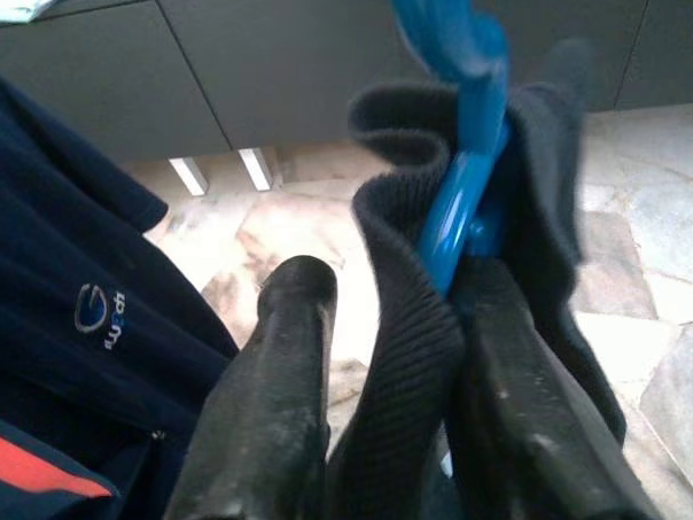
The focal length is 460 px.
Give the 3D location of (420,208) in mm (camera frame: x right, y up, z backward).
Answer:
(13, 9, -83)

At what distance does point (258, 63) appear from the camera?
0.826m

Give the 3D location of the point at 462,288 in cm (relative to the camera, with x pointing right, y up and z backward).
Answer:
(2.0, -0.5, -7.8)

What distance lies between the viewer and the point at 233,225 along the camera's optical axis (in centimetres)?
116.1

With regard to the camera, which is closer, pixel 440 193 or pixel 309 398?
pixel 309 398

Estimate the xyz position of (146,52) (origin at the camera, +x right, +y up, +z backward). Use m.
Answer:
(-0.360, 0.373, -0.826)

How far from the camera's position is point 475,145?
0.268ft

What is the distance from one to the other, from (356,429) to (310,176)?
1.174 metres

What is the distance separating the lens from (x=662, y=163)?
3.291 feet

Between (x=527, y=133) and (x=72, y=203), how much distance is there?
1.069 feet

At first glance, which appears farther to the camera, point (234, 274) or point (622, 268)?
point (234, 274)

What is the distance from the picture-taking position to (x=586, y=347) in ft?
0.349

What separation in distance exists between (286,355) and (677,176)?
1.175 m

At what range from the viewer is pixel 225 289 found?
1046 millimetres

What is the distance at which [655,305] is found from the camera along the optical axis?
829mm

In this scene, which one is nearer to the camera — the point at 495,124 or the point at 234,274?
the point at 495,124

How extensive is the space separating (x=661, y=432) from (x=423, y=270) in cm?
84.7

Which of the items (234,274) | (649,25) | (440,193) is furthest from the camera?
(234,274)

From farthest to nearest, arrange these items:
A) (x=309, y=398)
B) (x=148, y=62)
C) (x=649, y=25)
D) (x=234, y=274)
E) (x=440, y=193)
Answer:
(x=234, y=274)
(x=148, y=62)
(x=649, y=25)
(x=440, y=193)
(x=309, y=398)

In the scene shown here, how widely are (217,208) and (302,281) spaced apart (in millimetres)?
1180

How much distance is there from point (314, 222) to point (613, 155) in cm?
70.6

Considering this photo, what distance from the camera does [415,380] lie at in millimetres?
63

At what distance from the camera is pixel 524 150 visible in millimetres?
87
